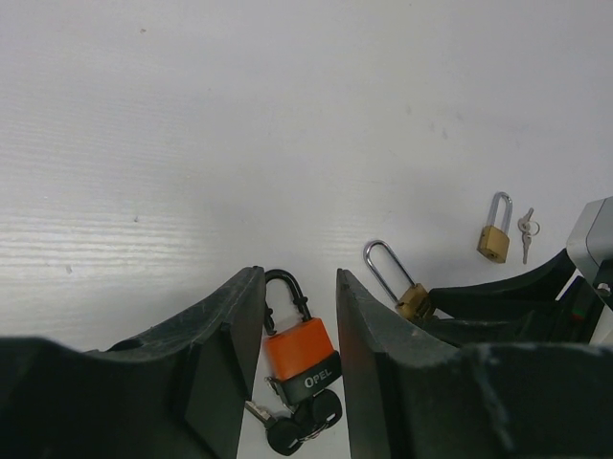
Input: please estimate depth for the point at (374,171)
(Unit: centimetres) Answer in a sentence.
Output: The distance between the lens and the point at (374,171) is 31.1 cm.
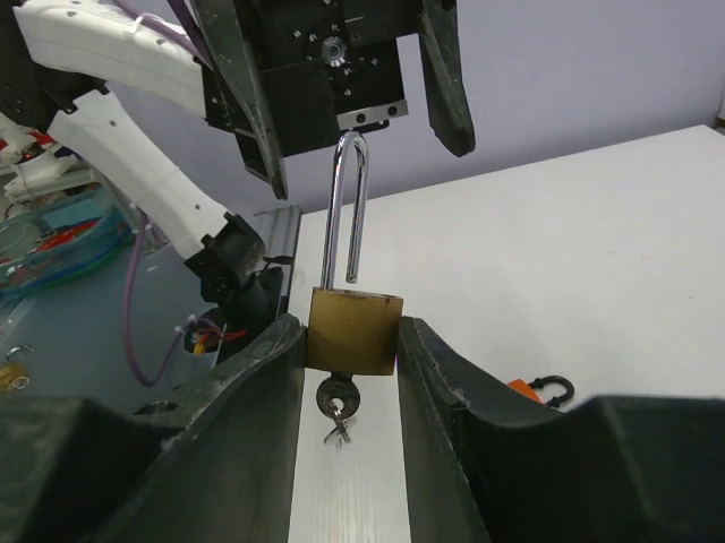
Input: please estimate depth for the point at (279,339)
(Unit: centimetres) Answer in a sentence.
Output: The distance between the lens and the point at (279,339) is 11.3 cm.
